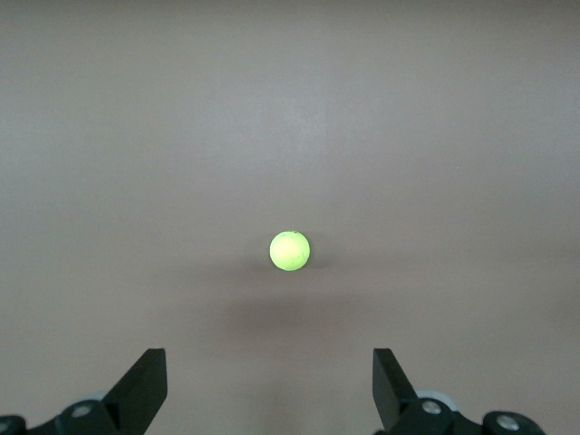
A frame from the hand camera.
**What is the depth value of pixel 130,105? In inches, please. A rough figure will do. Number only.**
22

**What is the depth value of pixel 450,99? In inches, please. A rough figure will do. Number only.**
22

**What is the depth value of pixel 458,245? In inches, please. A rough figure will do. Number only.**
23

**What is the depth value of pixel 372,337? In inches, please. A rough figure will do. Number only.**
24

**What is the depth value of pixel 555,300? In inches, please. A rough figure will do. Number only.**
23

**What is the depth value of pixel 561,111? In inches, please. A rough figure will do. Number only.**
22

